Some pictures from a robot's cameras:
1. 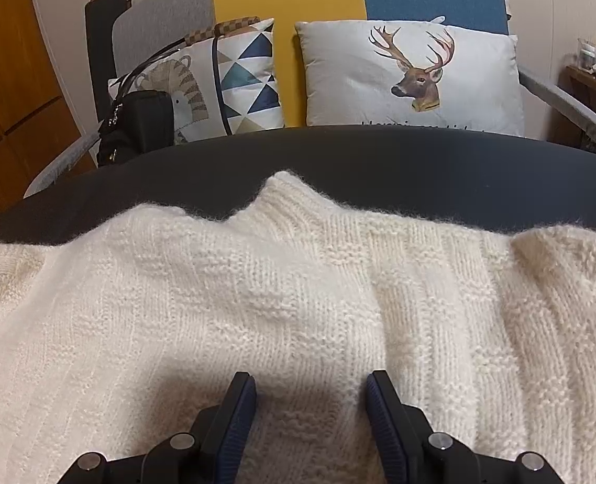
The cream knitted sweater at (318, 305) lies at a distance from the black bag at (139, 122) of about 73.8 centimeters.
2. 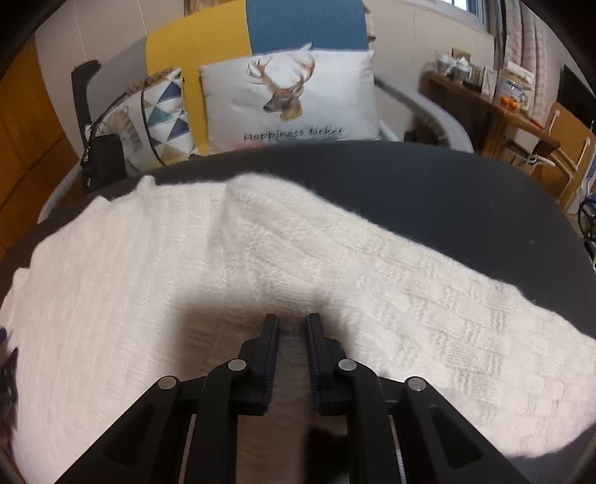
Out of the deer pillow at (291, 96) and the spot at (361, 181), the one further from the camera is the deer pillow at (291, 96).
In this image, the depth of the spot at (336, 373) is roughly 7.6 centimeters.
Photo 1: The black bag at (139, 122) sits 67.2 centimeters from the camera.
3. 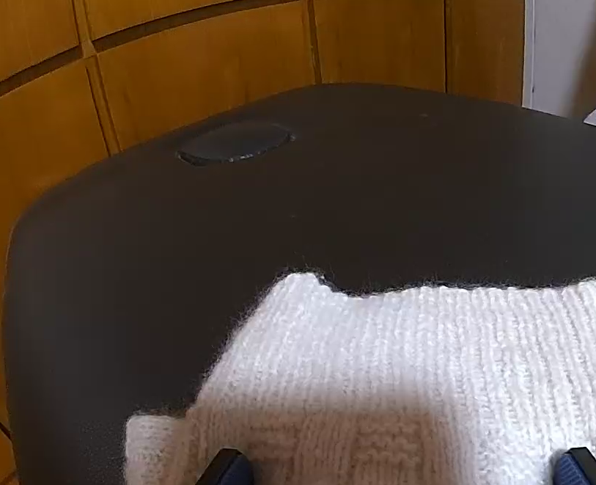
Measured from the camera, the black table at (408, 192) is 31.7 centimeters away.
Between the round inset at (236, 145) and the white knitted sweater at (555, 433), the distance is 46.1 centimeters.
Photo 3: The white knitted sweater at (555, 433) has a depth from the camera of 9.5 centimeters.
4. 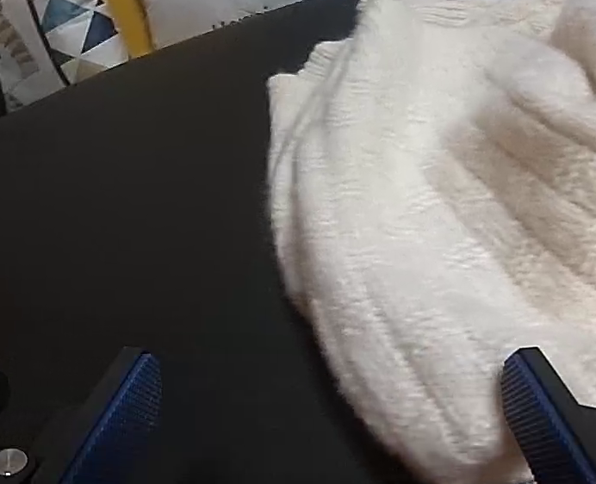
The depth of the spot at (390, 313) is 15.5 centimeters.
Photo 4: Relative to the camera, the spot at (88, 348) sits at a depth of 25.7 centimeters.
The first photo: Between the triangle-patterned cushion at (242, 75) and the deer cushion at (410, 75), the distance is 37.8 centimeters.
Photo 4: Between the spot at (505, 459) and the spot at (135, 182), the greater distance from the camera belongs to the spot at (135, 182).
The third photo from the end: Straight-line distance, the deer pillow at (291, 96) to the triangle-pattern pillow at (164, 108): 40.8 centimeters.
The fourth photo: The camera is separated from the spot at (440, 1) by 34.4 centimeters.
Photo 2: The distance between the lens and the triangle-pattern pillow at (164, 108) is 53.2 centimeters.
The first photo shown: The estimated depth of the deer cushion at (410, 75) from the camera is 61.7 centimeters.
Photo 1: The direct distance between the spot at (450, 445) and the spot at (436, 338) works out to 5.4 centimeters.
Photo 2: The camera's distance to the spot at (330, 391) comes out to 7.1 centimeters.
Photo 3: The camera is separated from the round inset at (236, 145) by 50.6 centimeters.
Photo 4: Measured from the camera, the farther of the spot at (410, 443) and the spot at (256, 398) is the spot at (256, 398).
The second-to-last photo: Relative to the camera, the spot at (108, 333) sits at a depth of 25.0 centimeters.
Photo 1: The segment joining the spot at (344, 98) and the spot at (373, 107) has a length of 6.7 centimeters.
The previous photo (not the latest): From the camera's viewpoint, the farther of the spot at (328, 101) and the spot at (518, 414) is the spot at (328, 101).
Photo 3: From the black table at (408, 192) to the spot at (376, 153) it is 9.3 centimeters.
